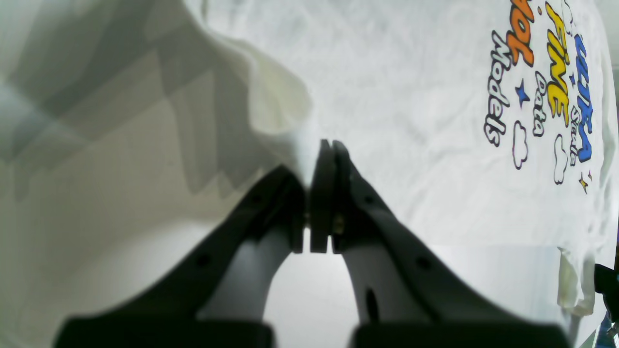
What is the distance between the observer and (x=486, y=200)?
233 mm

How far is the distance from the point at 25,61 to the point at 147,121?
0.04 metres

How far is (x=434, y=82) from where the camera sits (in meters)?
0.20

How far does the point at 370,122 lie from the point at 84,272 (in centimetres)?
15.6

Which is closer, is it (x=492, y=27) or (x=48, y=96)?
(x=48, y=96)

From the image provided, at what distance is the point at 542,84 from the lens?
1.013 feet

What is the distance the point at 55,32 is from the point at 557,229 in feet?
1.52

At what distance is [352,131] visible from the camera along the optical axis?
6.30 inches

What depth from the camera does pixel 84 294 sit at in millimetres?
95

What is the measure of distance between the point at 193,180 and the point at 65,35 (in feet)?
0.22

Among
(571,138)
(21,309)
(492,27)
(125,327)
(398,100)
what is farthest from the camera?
(571,138)

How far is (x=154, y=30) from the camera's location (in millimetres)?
108

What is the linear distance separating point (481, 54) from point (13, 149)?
314 millimetres

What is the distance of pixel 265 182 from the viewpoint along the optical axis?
0.10 metres

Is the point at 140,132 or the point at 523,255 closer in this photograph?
the point at 140,132

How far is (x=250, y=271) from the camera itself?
74mm

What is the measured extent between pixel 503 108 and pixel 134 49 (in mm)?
300

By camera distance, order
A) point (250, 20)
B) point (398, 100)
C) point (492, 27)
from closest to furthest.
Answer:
point (250, 20) → point (398, 100) → point (492, 27)

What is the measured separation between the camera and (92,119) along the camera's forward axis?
0.319 feet

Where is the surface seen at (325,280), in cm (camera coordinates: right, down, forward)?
(0.6, 5.9, 14.8)

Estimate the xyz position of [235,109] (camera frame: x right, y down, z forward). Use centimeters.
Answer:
(-3.5, -3.0, 11.7)

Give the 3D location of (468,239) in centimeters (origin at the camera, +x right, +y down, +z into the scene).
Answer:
(12.8, 5.2, 21.8)

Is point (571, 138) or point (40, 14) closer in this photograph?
point (40, 14)
